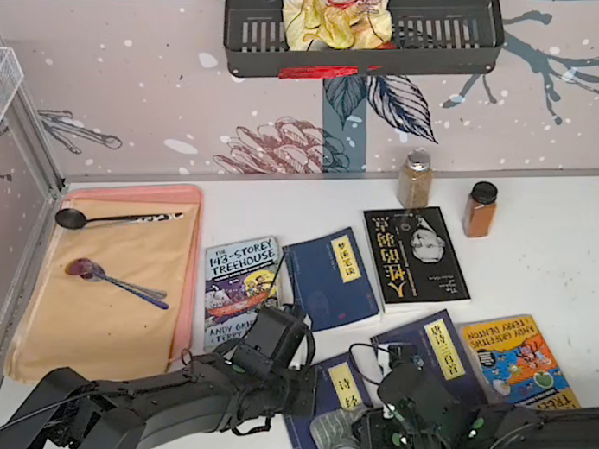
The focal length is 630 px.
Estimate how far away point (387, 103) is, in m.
1.179
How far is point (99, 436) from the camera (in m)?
0.472
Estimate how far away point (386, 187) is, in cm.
120.5
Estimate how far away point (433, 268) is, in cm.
109.1
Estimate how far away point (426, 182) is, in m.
1.129
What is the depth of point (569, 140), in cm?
123.4
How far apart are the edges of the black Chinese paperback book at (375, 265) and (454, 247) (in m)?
0.145
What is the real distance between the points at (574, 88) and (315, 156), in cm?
50.3
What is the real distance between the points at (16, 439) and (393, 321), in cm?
64.2
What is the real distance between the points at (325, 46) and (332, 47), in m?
0.010
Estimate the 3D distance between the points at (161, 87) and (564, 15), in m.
0.706
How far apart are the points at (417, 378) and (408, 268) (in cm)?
38.4
